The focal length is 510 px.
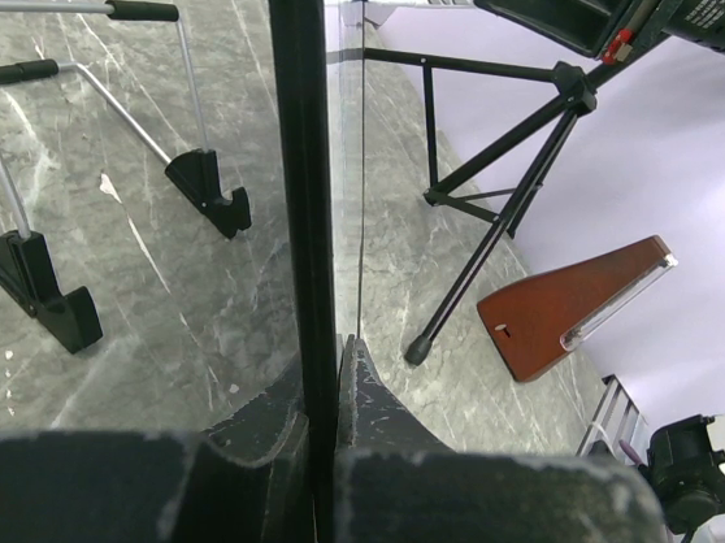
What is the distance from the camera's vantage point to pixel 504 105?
32.24 inches

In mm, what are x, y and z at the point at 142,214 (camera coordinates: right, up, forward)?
(-153, 39, 353)

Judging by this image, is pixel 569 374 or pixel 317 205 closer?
pixel 317 205

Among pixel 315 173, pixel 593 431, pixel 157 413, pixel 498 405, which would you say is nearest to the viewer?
pixel 315 173

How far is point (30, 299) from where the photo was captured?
0.858ft

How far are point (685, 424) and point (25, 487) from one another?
0.613 m

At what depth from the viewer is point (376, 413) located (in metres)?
0.090

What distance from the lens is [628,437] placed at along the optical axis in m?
0.722

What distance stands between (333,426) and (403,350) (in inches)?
15.47

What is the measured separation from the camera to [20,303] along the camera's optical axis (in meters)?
0.265

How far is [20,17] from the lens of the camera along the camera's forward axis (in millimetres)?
369

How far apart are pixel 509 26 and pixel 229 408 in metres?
0.724

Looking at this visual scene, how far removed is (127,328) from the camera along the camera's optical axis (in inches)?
11.95

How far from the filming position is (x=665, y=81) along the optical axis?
694 mm

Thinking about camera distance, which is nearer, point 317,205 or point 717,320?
point 317,205

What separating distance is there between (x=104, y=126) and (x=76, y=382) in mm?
197

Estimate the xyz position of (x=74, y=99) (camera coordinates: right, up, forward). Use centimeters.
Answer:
(-20.7, 12.4, 36.4)

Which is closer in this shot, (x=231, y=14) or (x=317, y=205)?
(x=317, y=205)

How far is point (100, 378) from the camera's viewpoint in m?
0.278

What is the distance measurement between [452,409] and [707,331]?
48.0 centimetres

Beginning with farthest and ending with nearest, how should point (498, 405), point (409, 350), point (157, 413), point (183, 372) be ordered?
point (498, 405) > point (409, 350) > point (183, 372) > point (157, 413)

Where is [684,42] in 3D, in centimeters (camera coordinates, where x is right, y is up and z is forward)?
(42.2, 30.1, 67.5)

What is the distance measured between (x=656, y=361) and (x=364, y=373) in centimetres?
80.2
